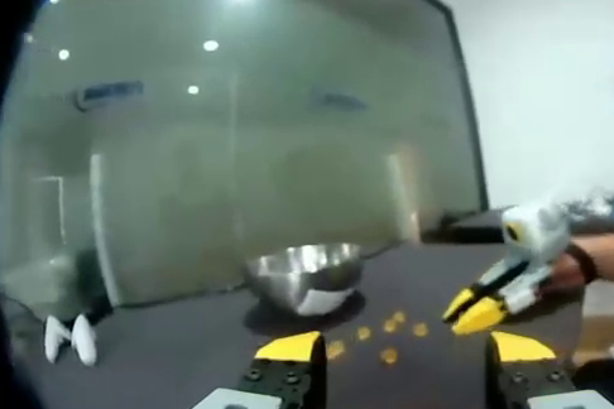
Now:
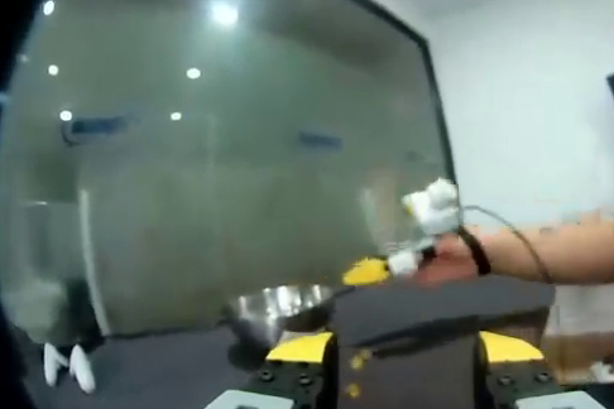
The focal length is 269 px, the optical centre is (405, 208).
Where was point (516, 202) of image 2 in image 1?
[541, 174]
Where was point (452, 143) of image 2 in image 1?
[478, 112]
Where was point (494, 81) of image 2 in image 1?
[520, 51]
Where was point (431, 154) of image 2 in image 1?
[457, 122]
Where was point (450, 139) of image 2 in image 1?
[475, 108]
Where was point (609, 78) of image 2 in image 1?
out of view
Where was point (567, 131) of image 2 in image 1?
[594, 104]
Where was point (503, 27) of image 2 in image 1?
out of view
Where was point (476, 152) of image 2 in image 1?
[502, 121]
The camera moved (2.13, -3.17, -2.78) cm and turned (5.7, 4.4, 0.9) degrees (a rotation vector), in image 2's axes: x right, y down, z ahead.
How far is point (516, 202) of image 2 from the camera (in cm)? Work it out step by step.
In image 1: (541, 174)
Lens distortion: too large to triangulate
Depth by eye ≈ 155.4 cm
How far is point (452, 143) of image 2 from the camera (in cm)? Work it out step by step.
In image 1: (478, 112)
Lens distortion: too large to triangulate
Depth by eye ≈ 177.1 cm
